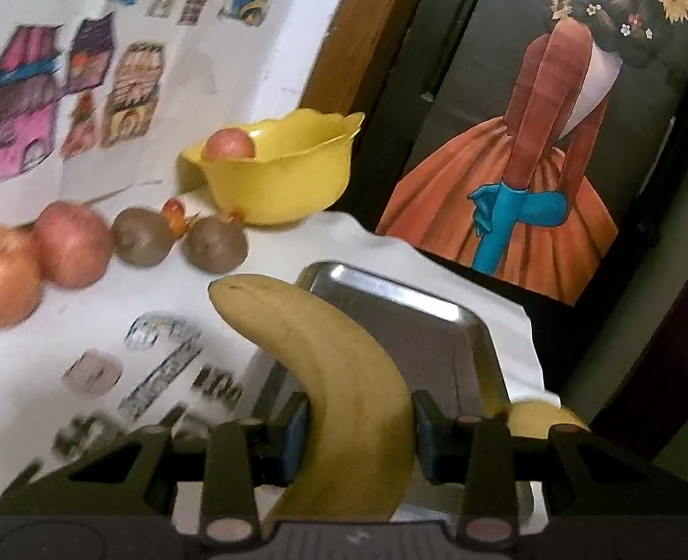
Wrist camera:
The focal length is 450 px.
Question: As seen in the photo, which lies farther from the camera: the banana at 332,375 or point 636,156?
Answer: Point 636,156

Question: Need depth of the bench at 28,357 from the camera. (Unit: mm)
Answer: 219 millimetres

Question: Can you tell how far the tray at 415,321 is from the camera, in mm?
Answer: 451 millimetres

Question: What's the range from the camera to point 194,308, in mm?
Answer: 339 millimetres

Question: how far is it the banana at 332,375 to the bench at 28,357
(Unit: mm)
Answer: 208 millimetres

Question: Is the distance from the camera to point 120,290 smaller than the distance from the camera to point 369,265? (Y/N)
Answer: Y

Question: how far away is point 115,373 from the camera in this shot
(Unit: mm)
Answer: 245 millimetres

